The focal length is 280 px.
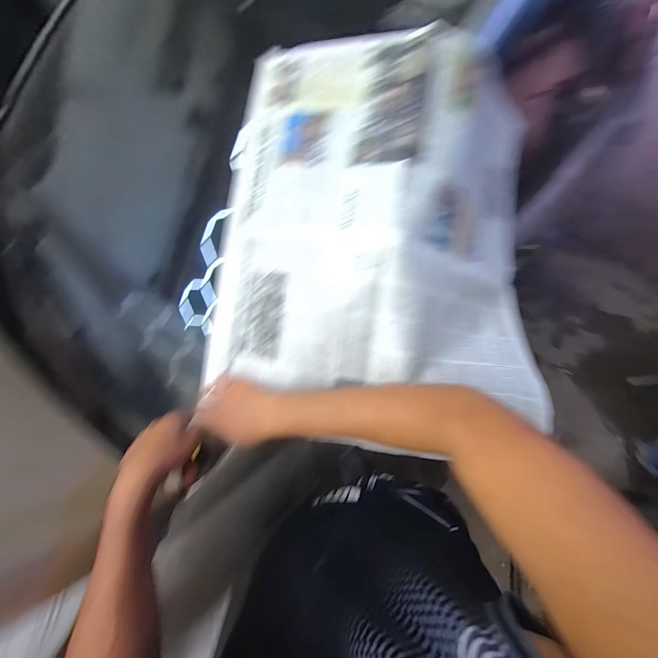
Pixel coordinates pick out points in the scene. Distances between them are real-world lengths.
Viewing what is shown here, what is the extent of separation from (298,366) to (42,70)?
1377mm

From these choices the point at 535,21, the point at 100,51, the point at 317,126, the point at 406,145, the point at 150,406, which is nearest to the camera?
the point at 406,145

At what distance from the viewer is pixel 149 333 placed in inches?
42.32

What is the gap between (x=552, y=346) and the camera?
1604mm

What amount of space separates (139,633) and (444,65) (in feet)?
2.607

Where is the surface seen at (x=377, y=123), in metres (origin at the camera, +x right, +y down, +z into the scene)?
(0.072, -0.307, 0.413)

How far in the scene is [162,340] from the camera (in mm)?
1128

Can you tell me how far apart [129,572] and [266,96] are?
0.693 meters

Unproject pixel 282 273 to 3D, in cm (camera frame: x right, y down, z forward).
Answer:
(-7.4, -8.8, 44.1)

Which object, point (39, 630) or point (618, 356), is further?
point (618, 356)

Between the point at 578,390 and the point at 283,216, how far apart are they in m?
1.799

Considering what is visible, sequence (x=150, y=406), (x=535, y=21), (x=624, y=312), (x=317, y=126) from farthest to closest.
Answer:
(x=624, y=312) → (x=535, y=21) → (x=150, y=406) → (x=317, y=126)

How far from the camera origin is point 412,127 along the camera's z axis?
15.49 inches

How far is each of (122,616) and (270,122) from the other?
0.678 meters

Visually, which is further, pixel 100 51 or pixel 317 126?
pixel 100 51

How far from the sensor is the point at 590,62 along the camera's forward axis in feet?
4.251

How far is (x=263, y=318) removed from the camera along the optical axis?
456 millimetres

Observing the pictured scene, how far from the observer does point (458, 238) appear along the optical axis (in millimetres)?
433

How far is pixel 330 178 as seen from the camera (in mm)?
424

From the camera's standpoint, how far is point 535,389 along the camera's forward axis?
1.328ft

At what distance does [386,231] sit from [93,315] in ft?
2.391

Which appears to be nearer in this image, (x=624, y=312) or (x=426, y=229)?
(x=426, y=229)

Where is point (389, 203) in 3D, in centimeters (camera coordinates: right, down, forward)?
(8.6, -17.8, 39.2)
